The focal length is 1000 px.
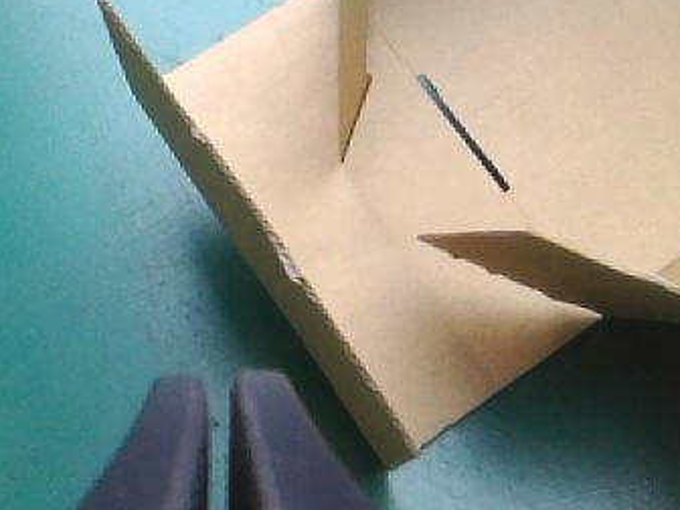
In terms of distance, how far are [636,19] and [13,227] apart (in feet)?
0.944

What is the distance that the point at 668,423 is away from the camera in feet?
1.268

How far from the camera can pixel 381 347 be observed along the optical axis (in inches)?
15.49

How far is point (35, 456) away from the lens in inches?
15.49

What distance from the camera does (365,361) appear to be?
1.285ft

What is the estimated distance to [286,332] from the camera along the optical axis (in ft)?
1.360

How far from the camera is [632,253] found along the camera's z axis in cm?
41.2

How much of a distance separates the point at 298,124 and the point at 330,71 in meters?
0.027

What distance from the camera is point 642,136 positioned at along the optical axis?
1.391ft

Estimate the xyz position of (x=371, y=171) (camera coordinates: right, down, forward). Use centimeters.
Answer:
(1.3, -3.4, 40.9)

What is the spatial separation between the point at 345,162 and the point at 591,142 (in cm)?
10.1

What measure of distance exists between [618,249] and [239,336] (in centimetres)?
15.3

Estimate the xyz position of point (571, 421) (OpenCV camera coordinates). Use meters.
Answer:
(0.084, 0.061, 0.389)

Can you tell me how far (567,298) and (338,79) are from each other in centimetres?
12.4

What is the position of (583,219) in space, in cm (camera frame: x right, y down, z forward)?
(9.6, -1.5, 41.4)

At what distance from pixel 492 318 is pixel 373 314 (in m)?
0.046

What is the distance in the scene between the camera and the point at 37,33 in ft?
1.676

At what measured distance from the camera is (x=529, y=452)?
38.4 cm
